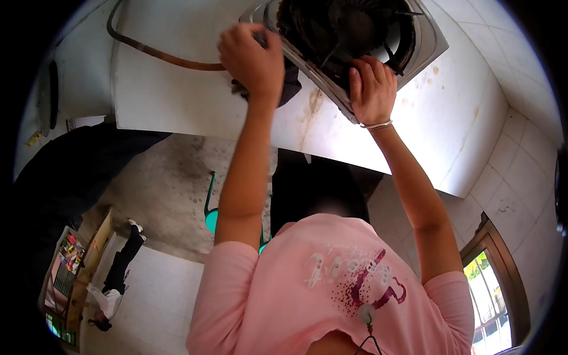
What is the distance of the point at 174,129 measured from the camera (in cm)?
39.1

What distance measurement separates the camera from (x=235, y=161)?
25.5 cm

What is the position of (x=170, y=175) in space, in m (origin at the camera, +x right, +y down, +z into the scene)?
(-1.071, -0.117, 1.349)

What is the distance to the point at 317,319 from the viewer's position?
161mm

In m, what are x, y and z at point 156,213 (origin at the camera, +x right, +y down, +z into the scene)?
(-1.610, 0.292, 1.726)

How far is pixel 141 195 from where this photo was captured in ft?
5.641

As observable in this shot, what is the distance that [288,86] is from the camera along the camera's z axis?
34.3 cm

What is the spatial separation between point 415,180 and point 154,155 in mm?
1619

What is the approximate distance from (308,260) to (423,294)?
178mm

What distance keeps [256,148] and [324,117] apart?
233 millimetres

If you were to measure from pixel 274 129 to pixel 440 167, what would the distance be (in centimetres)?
60.5

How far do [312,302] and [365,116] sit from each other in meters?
0.286

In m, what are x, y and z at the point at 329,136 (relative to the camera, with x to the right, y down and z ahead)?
(0.095, -0.131, 0.438)

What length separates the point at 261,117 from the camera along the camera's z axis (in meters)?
0.238

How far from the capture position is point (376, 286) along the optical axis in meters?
0.177

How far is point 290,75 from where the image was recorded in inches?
12.86

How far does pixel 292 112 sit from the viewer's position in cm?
40.0
